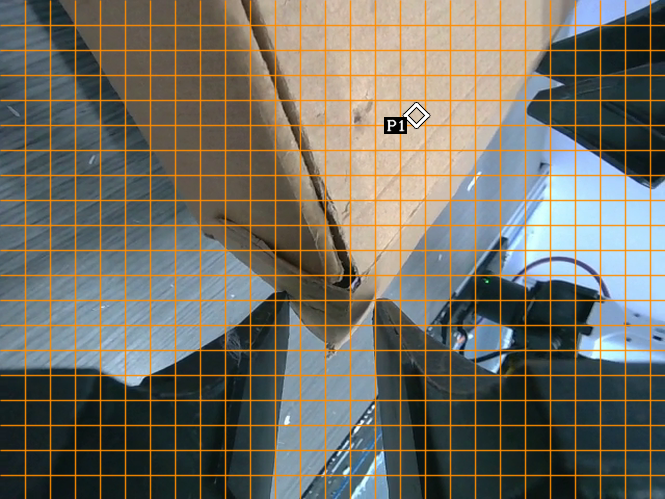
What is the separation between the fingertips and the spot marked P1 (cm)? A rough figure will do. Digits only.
7
